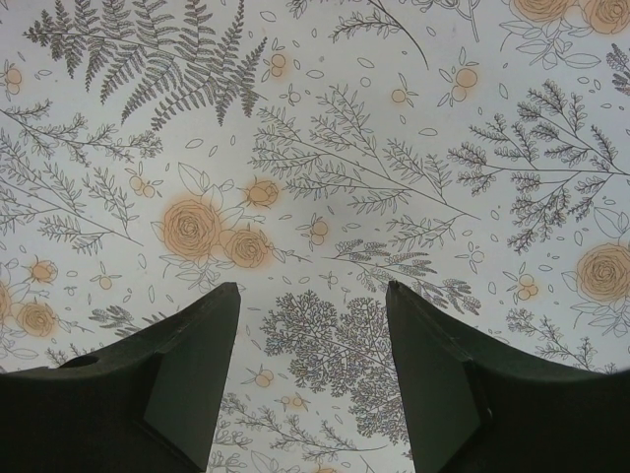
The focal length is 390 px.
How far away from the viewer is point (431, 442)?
93 mm

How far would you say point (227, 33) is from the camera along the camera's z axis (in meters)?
0.242

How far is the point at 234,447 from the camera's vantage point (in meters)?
0.297

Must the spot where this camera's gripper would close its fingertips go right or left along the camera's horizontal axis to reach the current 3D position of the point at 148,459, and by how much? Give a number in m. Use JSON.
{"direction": "left", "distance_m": 0.031}

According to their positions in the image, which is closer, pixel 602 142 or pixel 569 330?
pixel 602 142

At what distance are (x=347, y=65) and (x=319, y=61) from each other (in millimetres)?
18

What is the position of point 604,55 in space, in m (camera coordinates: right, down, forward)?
(0.174, -0.111, 0.229)

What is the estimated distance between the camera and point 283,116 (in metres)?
0.249

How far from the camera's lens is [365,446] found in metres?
0.289

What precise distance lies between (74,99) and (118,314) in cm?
15.2

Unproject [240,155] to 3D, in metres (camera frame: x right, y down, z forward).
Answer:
(-0.049, -0.056, 0.255)

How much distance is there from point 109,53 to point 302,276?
193 mm

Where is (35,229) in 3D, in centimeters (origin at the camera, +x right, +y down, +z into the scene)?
(-20.0, -0.8, 27.4)

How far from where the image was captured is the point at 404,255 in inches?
10.24

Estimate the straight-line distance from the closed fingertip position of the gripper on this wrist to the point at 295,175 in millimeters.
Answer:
123

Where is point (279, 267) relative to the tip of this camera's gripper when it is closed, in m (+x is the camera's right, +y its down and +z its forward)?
(-0.024, -0.001, 0.118)

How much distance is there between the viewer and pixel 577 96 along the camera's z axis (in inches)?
9.23

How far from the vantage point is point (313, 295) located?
0.269 m

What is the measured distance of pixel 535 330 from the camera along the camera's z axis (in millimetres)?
263

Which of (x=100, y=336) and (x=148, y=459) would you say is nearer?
(x=148, y=459)

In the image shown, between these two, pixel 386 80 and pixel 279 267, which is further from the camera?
pixel 279 267

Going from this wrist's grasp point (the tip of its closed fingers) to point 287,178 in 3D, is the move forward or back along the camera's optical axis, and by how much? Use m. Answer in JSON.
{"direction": "forward", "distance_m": 0.107}

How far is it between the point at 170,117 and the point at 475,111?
7.72 inches

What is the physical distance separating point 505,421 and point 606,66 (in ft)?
0.862

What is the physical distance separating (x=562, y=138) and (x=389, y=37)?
12.5cm

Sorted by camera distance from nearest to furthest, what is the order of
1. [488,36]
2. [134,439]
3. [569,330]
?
[134,439] → [488,36] → [569,330]

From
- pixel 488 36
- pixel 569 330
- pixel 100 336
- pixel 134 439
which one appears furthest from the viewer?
pixel 100 336
